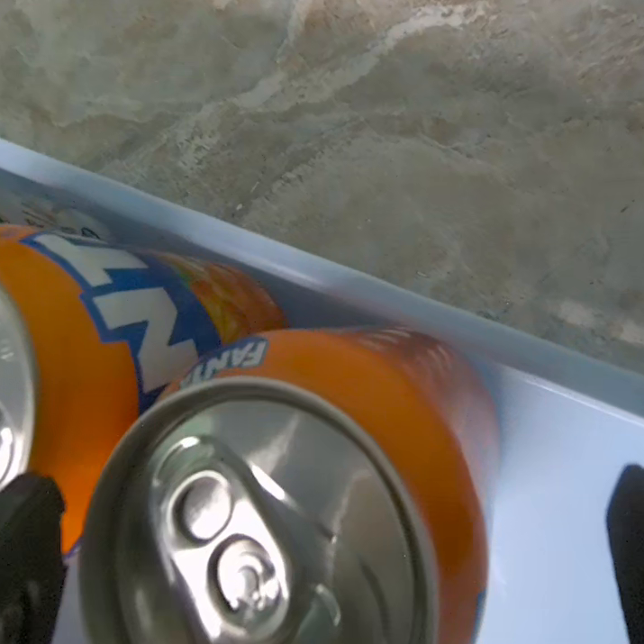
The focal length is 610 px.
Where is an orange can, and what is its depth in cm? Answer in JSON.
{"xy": [287, 523], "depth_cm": 8.6}
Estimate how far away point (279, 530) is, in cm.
8.6
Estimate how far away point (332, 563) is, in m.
0.085
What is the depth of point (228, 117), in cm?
22.8
